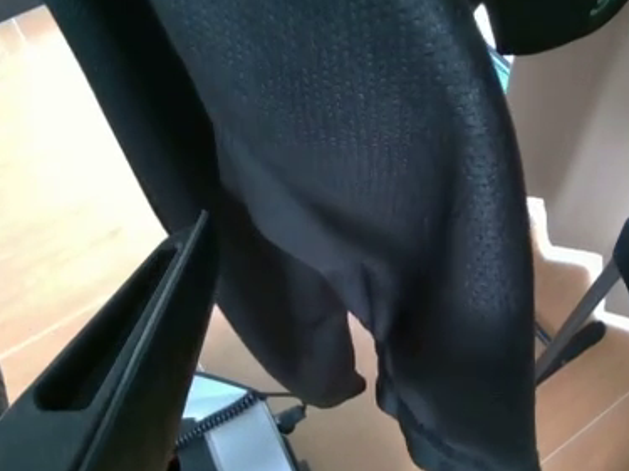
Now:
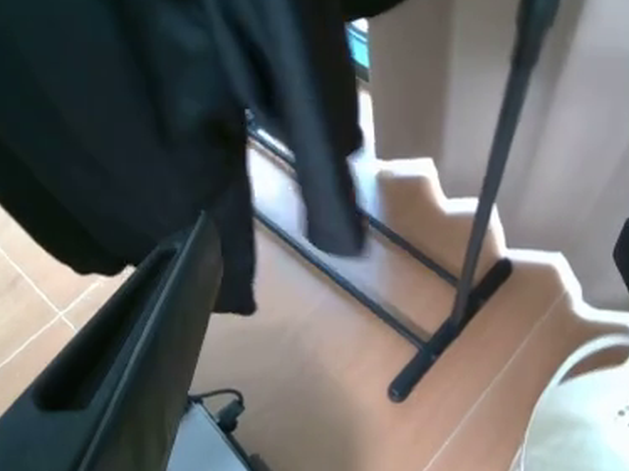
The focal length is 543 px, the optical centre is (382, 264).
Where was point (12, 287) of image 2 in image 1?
[113, 236]
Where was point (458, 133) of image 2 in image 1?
[583, 182]
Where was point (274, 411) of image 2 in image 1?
[330, 419]
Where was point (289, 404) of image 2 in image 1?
[346, 416]
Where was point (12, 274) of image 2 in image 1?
[116, 224]
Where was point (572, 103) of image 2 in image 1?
out of view
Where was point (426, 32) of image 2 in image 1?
[578, 75]
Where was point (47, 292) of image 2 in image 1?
[143, 249]
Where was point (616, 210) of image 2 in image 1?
out of view
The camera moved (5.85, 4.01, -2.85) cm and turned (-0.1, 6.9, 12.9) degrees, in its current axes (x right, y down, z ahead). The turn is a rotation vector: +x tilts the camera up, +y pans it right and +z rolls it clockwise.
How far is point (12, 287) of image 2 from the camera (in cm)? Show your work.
In image 1: (113, 236)
Lens distortion: too large to triangulate
Depth ≈ 121.7 cm
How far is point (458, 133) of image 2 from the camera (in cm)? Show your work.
In image 1: (583, 182)
Lens distortion: small
Corrected for the turn = (583, 182) rotated by (0.1, -6.9, -12.9) degrees = (490, 150)
Parallax in x = 490 - 458 = 32 px
Pixels from centre = 490 - 382 = 108 px
Depth = (focal length × move right - pixels from centre × move ahead) / parallax = (543 × 5.85 - 108 × (-2.85)) / 32 = (3176.55 - (-307.8)) / 32 = 3484.35 / 32 = 108.9 cm
